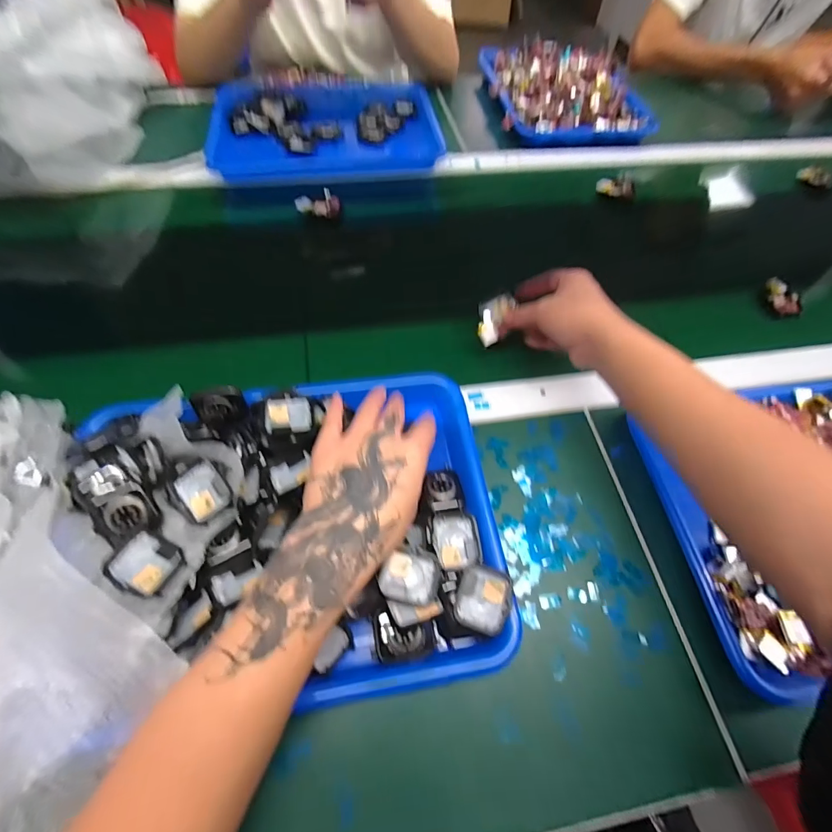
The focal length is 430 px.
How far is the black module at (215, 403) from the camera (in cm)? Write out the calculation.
Edges: (193, 409), (246, 401)
Real span: about 4.7 cm
Span in the image = sqrt((246 - 193)^2 + (409 - 401)^2) = 54 px
Depth = focal length * real span / span in the image = 430 * 4.7 / 54 = 37.4 cm
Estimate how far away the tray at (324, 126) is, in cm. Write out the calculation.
Edges: (206, 135), (443, 135)
Real span: about 37.0 cm
Span in the image = 443 - 206 = 237 px
Depth = focal length * real span / span in the image = 430 * 37.0 / 237 = 67.1 cm
